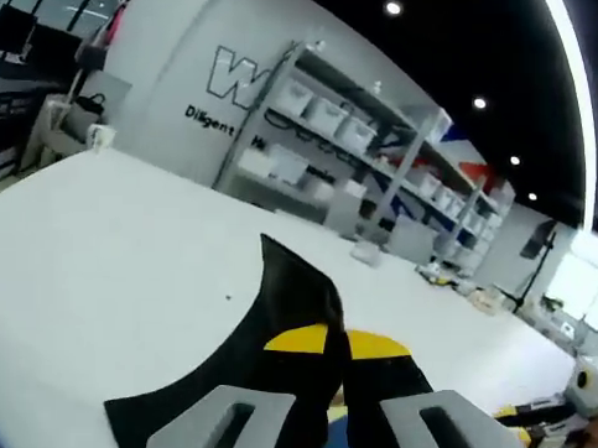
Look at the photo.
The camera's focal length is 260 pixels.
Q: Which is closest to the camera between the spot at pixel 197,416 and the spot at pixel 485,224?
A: The spot at pixel 197,416
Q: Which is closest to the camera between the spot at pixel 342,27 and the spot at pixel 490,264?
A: The spot at pixel 342,27
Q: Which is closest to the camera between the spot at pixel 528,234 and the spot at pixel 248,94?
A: The spot at pixel 248,94
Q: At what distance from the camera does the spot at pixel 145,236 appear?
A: 0.43 m
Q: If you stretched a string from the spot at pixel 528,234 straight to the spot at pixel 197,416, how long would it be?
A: 6.40 m
